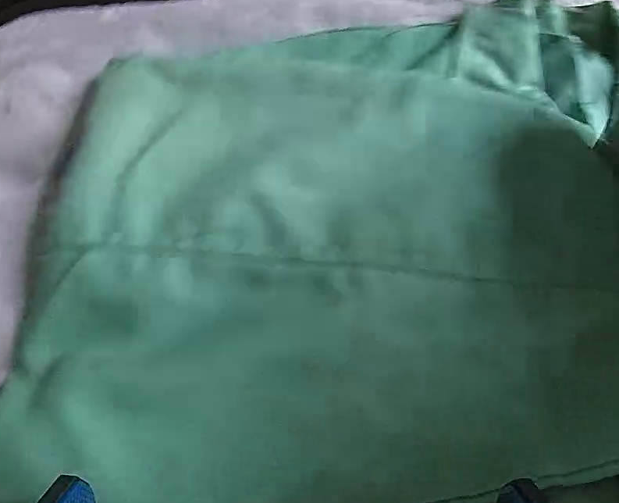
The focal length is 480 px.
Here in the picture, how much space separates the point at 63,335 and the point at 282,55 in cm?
17.0

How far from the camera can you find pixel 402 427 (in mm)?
132

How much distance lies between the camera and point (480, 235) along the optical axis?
0.18 metres

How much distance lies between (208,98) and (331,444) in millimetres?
157

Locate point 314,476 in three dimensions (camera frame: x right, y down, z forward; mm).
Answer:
(2, 61, 120)

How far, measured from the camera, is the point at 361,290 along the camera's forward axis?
0.16 metres

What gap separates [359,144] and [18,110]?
0.563 feet

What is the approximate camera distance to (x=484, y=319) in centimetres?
15.7

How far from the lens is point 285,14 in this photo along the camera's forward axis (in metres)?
0.26

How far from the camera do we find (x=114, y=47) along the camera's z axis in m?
0.24

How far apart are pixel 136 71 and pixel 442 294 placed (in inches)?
6.88

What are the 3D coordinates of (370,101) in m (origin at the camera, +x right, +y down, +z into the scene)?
(0.028, -0.070, 0.214)

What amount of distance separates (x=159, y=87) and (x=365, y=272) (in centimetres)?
13.2

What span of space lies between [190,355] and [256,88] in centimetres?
13.1

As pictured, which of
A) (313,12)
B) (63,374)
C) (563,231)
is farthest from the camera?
(313,12)

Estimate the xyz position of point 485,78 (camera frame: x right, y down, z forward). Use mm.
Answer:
(94, -96, 237)

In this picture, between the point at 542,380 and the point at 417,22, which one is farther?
the point at 417,22

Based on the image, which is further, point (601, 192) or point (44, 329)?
point (601, 192)

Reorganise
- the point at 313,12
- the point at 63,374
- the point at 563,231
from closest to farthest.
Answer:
1. the point at 63,374
2. the point at 563,231
3. the point at 313,12

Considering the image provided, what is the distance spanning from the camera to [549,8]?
0.27m

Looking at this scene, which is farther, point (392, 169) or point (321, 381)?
point (392, 169)

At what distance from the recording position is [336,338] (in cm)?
14.6

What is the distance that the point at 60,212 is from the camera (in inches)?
6.70
